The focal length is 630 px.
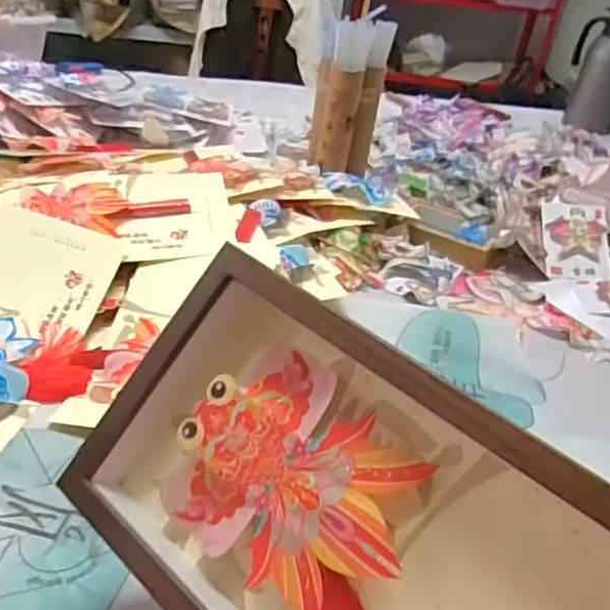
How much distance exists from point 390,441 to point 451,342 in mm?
480

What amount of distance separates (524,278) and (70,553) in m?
0.84

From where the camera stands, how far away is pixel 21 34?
1.69 meters

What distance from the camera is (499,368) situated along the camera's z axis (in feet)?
2.67

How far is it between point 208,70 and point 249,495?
2173mm

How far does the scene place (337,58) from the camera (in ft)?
3.68

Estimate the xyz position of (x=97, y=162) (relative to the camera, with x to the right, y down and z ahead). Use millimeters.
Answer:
(-318, -215, 955)

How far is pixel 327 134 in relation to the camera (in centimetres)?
114.5

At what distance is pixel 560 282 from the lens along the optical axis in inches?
41.14

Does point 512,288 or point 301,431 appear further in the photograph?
point 512,288

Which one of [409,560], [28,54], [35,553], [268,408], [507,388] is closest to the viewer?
[409,560]

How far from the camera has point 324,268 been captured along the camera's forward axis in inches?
35.38

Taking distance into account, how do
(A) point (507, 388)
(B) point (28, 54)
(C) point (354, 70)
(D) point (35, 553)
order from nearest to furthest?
(D) point (35, 553) < (A) point (507, 388) < (C) point (354, 70) < (B) point (28, 54)

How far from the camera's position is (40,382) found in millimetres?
655

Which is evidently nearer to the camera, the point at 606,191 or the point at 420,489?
the point at 420,489

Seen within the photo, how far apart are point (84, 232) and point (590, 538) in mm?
668

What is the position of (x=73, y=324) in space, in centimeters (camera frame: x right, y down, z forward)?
(-27.7, 2.4, 72.6)

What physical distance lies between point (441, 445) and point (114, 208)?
24.23 inches

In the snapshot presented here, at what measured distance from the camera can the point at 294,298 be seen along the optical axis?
37.9cm

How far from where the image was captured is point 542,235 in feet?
3.71

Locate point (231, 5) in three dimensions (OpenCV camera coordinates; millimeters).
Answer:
(-262, -1012, 2235)

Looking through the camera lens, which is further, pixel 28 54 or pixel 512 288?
pixel 28 54

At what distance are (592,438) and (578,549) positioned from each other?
1.538 ft
